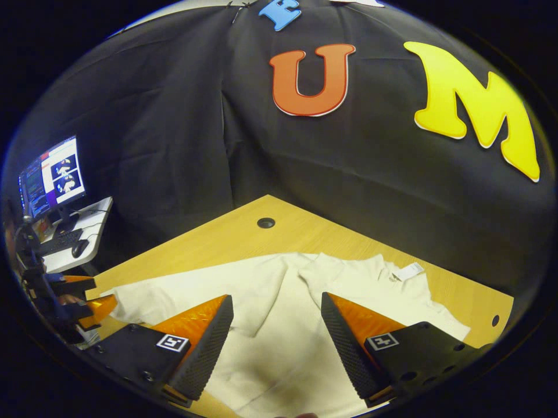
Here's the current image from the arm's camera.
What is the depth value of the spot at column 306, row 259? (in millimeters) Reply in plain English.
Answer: The spot at column 306, row 259 sits about 419 millimetres away.
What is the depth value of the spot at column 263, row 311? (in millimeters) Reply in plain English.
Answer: The spot at column 263, row 311 sits about 286 millimetres away.
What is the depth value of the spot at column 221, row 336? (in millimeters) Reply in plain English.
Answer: The spot at column 221, row 336 sits about 94 millimetres away.
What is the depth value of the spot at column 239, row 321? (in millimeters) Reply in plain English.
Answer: The spot at column 239, row 321 sits about 259 millimetres away.
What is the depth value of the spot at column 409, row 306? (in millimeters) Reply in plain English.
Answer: The spot at column 409, row 306 sits about 260 millimetres away.
